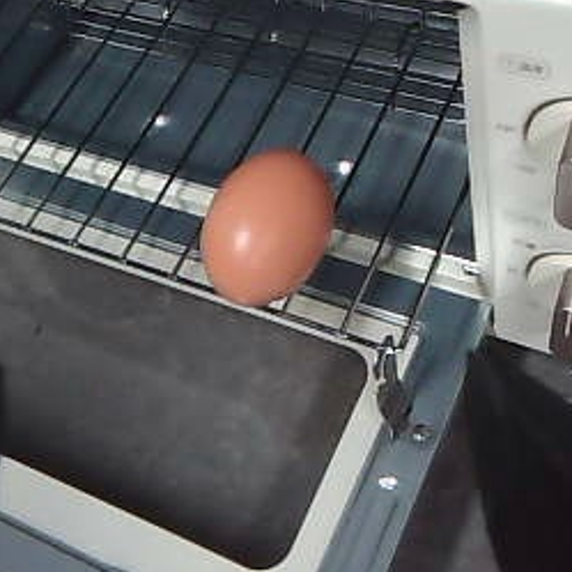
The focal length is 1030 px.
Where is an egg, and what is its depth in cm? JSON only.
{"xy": [272, 214], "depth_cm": 36.7}
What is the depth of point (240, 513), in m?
0.400
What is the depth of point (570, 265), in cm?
33.3
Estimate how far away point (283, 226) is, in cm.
36.6
